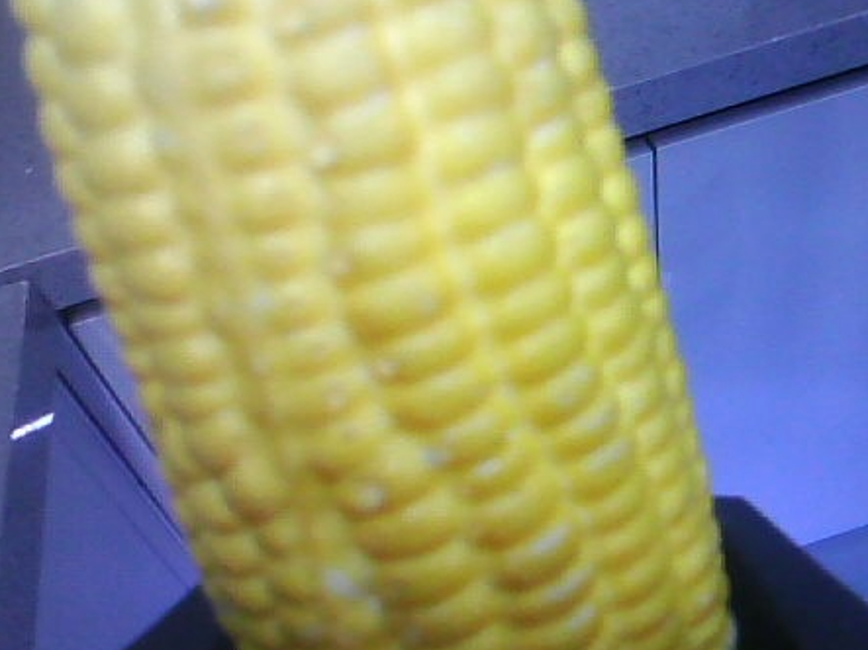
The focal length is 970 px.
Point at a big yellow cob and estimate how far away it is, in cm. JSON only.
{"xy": [332, 132], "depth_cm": 7.0}
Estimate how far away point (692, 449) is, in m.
0.09
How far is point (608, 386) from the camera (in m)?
0.08
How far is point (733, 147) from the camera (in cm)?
68.2
